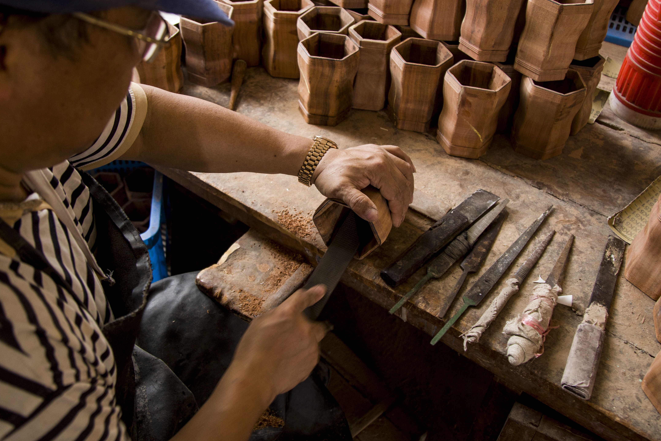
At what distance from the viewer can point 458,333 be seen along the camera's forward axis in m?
1.60

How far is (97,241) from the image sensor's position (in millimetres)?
1500

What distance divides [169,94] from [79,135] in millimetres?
836

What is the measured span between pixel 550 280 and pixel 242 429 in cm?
103

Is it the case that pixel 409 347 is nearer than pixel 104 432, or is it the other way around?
pixel 104 432

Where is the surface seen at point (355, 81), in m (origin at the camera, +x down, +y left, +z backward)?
(-0.60, -0.10, -2.32)

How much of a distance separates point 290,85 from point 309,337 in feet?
4.81

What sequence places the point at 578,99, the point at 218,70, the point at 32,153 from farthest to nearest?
the point at 218,70, the point at 578,99, the point at 32,153

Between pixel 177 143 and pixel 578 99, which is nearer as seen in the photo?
pixel 177 143

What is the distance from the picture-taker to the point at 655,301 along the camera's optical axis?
1.69 meters

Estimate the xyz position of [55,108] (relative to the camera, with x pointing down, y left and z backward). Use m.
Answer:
(-0.17, 0.43, -0.82)

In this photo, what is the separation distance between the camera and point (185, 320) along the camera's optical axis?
1826 millimetres

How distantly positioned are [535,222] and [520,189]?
204 mm

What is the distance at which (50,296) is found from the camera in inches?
35.5

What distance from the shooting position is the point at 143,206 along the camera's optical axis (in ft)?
9.43

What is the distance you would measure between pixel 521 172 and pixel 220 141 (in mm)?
1157

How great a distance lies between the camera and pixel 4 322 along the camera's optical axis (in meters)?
0.79

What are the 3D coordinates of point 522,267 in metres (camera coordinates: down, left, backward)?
(0.14, -0.59, -1.74)

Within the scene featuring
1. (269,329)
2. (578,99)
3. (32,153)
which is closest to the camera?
(32,153)

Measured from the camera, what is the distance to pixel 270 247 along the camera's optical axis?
198cm

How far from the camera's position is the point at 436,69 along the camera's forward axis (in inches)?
81.8

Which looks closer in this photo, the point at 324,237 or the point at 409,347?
the point at 324,237

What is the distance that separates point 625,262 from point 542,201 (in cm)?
35
